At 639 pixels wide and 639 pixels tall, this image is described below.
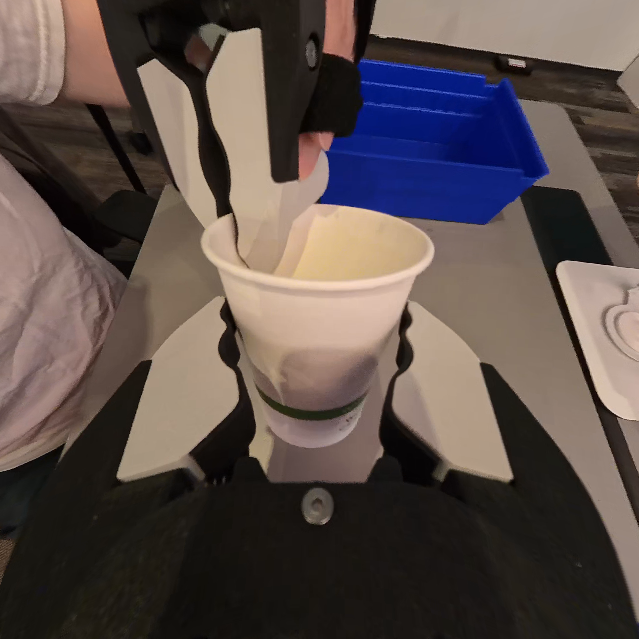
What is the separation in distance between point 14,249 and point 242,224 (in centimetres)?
27.2

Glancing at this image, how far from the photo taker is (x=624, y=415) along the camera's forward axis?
0.318 metres

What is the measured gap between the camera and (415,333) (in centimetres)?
10.0

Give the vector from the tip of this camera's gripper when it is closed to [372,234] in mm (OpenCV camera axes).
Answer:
(26, -32, -12)

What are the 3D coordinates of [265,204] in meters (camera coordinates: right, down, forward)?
(-0.021, -0.046, 0.106)

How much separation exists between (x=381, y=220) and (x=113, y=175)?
5.765 feet

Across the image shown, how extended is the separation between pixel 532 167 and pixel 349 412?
41.9 centimetres

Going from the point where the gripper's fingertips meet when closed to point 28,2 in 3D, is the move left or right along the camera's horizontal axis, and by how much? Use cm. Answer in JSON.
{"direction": "left", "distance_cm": 21.8}

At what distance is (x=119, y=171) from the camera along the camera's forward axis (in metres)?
1.362

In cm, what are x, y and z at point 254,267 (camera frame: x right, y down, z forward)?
(-3.2, -2.6, 13.1)

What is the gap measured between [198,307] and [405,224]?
28.3 cm

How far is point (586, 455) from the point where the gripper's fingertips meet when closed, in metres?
0.374

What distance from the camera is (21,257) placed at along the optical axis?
0.807 feet

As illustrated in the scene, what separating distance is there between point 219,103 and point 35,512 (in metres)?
0.122

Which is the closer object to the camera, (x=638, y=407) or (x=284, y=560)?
(x=284, y=560)

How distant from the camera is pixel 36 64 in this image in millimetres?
224

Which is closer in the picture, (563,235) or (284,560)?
(284,560)

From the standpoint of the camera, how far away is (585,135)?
1906 millimetres

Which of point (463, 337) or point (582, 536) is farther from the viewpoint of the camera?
point (463, 337)

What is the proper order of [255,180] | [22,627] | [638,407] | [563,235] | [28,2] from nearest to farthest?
[22,627] → [255,180] → [28,2] → [638,407] → [563,235]

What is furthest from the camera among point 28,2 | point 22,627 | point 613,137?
point 613,137

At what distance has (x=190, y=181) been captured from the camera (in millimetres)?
119

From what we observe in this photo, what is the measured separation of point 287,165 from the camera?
0.097 meters

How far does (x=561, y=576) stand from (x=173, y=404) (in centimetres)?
8.5

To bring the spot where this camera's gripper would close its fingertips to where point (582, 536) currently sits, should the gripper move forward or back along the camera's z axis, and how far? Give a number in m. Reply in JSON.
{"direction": "back", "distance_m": 0.094}

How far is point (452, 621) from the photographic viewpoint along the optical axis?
0.037 metres

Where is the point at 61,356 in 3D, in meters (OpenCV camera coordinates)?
(-0.285, 0.041, 0.296)
